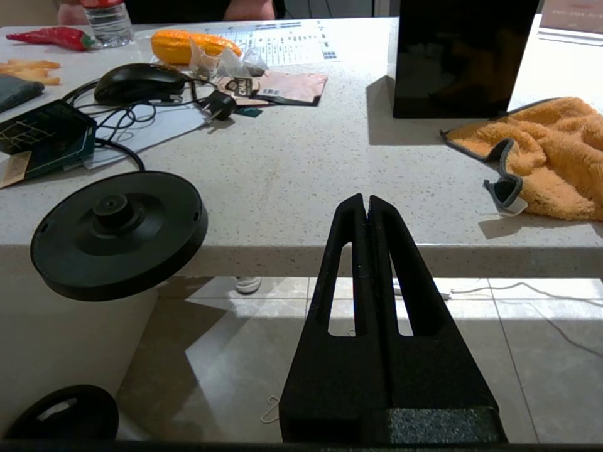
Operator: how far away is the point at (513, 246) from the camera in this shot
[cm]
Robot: Approximately 31.7 centimetres.
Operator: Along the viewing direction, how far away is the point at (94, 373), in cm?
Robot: Approximately 111.6 centimetres.
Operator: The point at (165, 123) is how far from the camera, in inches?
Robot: Approximately 19.6 inches.
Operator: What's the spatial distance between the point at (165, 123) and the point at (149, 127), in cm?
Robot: Approximately 1.8 centimetres.
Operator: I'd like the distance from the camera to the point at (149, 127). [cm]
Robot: Approximately 49.2 centimetres.
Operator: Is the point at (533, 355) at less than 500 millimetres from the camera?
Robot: No.
